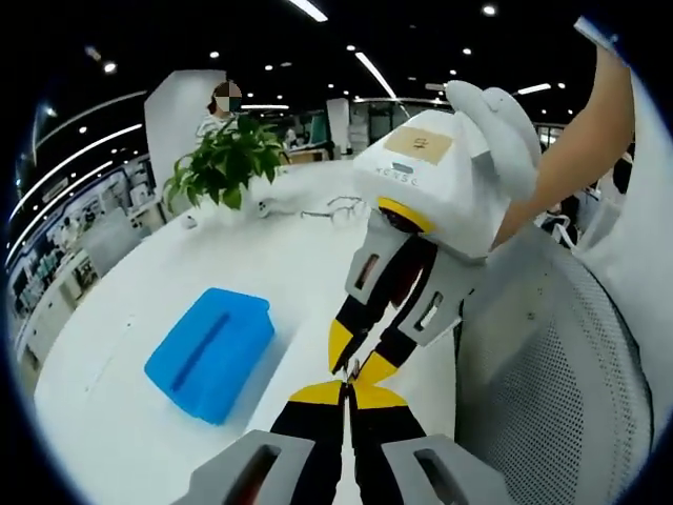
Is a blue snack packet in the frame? No
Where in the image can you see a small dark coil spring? Not in view
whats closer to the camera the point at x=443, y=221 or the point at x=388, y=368 The point at x=443, y=221
